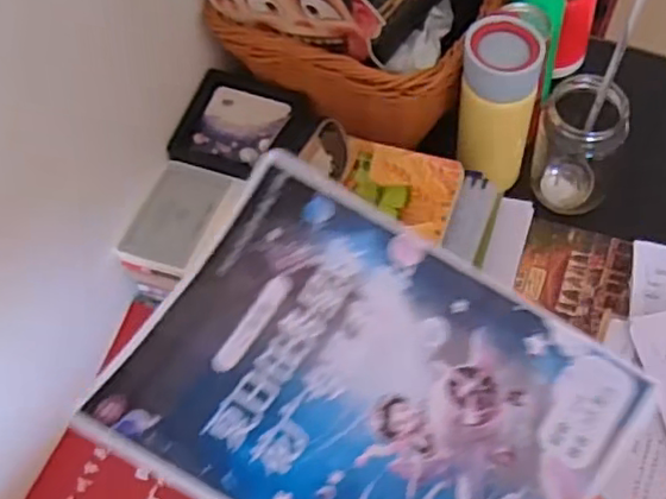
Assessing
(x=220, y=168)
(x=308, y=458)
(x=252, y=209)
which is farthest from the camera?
(x=220, y=168)

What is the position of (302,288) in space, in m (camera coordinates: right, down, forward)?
(-0.017, 0.027, 0.474)

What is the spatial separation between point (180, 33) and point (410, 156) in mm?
200

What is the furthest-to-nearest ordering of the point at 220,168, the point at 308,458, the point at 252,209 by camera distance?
the point at 220,168 > the point at 252,209 > the point at 308,458

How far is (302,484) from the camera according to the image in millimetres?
413

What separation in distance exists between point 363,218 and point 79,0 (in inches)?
9.07

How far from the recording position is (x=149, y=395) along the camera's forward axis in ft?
1.467

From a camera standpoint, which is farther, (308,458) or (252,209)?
(252,209)

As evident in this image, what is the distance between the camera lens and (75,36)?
533mm

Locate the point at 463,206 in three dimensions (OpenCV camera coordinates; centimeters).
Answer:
(11.2, -3.6, 60.1)

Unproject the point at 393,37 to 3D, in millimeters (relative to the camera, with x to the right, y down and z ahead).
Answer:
(52, -163, 588)

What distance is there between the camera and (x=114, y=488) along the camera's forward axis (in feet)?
1.821

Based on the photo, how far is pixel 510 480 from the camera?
1.358ft

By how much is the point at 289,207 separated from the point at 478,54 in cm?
20.3

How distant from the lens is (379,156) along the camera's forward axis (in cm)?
61.9

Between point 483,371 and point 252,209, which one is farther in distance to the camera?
point 252,209

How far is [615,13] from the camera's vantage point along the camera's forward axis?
1.291m

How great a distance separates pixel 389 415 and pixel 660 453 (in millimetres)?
232

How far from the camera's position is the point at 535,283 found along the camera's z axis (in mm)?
617

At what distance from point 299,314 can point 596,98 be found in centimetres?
32.6

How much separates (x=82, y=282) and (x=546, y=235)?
38.5 cm

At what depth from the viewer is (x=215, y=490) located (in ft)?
1.349
